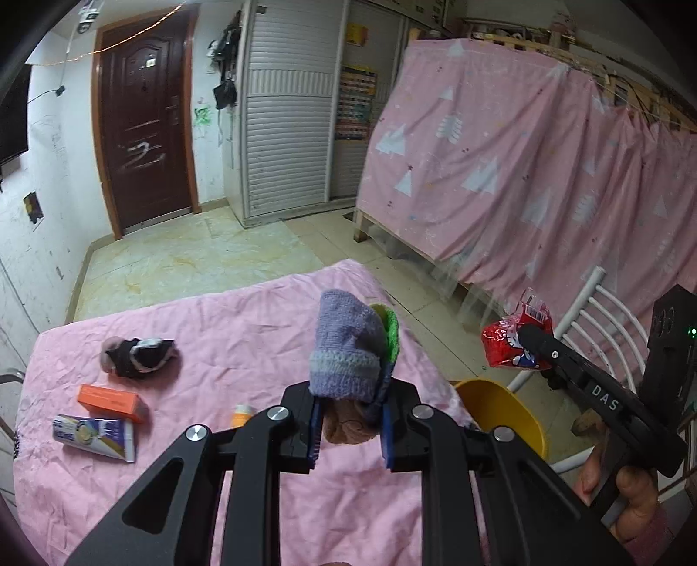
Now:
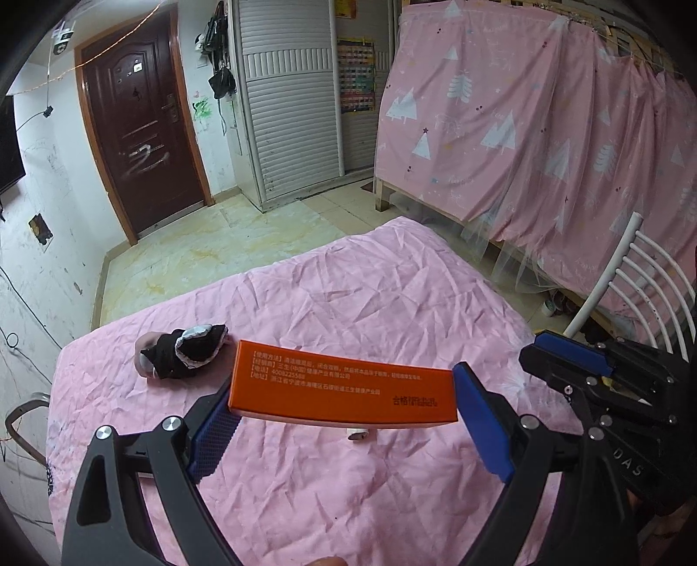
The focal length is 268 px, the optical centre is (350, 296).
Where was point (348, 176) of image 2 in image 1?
[332, 202]
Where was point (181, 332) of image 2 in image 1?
[137, 341]
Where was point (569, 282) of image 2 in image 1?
hidden
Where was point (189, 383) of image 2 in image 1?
[139, 383]
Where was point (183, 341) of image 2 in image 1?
[137, 350]
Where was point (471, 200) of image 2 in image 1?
[445, 240]
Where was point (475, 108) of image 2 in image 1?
[461, 149]
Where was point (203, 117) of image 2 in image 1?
[202, 124]
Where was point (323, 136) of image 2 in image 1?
[313, 160]
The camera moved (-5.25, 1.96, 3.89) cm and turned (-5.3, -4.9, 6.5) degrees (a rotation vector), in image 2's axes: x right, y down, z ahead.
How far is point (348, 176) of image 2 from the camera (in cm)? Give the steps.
Same point in image 1: (332, 202)
Lens distortion: too large to triangulate
Depth ~ 217.2 cm
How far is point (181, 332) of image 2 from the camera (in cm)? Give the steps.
Same point in image 1: (137, 341)
Lens distortion: too large to triangulate
Depth ~ 20.5 cm
